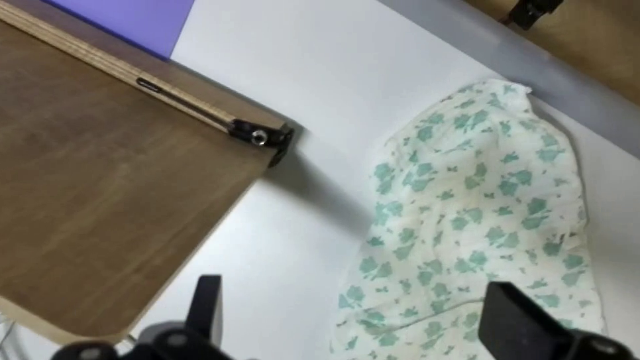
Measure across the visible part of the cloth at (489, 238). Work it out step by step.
Physical size ≈ 18.5 cm
Endpoints: (357, 259), (585, 224)
Apparent size = √((585 − 357)² + (259 − 224)²) = 231 px
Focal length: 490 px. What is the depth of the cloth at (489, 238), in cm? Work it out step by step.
Distance from the camera = focal length × physical size / apparent size = 490 × 18.5 / 231 = 39.2 cm
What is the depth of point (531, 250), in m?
0.40
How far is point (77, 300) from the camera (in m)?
0.21
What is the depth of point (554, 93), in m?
0.38
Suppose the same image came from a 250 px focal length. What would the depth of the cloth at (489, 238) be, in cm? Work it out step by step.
Distance from the camera = focal length × physical size / apparent size = 250 × 18.5 / 231 = 20.0 cm
